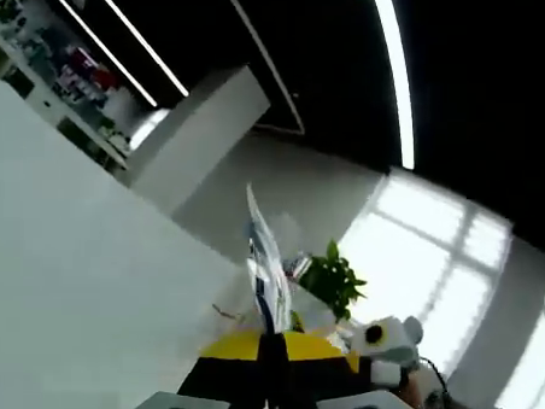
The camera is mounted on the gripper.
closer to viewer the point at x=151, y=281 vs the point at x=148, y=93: point at x=151, y=281
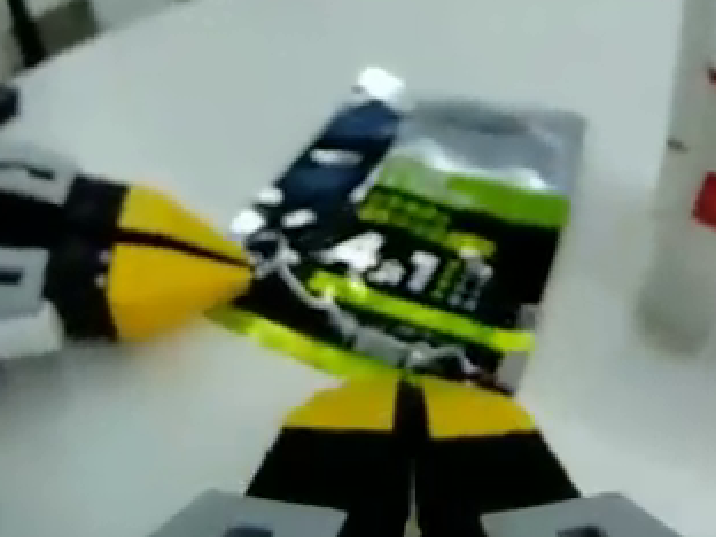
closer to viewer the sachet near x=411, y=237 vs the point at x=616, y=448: point at x=616, y=448
